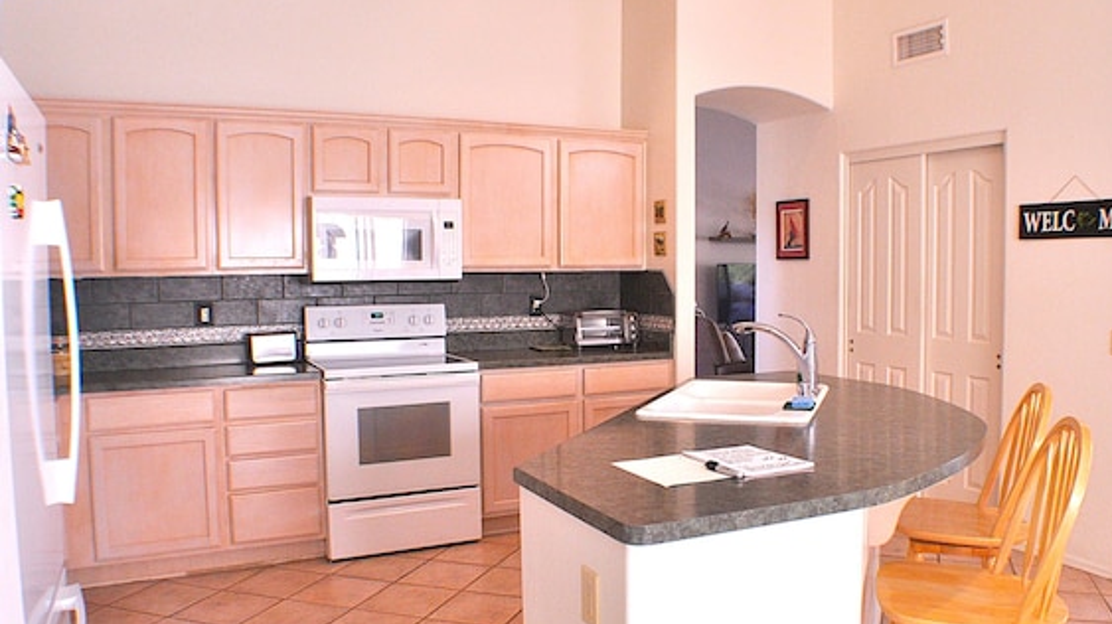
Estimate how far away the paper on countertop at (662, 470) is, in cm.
206.4
